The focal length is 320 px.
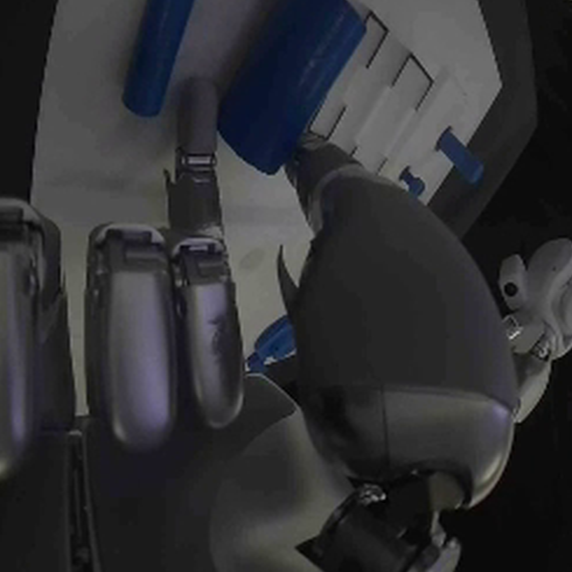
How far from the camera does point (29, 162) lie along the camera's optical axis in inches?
3.50

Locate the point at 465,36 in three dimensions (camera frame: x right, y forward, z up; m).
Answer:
(0.141, 0.181, 0.138)

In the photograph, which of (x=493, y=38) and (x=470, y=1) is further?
(x=493, y=38)

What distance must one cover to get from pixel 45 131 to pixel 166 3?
0.193 feet

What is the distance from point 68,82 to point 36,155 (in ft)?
0.091

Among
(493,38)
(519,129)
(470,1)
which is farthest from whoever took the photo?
(519,129)

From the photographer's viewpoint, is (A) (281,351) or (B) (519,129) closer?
(A) (281,351)

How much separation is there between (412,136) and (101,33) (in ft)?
0.698

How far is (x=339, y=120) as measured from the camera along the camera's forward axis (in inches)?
5.82

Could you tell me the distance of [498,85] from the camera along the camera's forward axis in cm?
27.1

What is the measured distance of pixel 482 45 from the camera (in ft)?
0.661

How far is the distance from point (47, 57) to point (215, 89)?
0.207ft

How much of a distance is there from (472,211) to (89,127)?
25.86 inches

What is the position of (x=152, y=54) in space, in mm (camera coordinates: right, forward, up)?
(-40, 77, 56)

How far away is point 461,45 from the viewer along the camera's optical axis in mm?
184

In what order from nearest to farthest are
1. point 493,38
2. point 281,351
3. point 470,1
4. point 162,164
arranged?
point 162,164 < point 470,1 < point 493,38 < point 281,351

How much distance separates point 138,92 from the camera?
3.27 inches

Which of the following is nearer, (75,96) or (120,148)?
(75,96)

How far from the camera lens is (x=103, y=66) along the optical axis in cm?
8.0

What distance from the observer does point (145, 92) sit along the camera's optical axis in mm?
84

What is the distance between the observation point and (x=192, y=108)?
0.326ft

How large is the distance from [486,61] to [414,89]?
0.491 feet

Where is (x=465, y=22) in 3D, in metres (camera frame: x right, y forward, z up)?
(0.135, 0.169, 0.140)
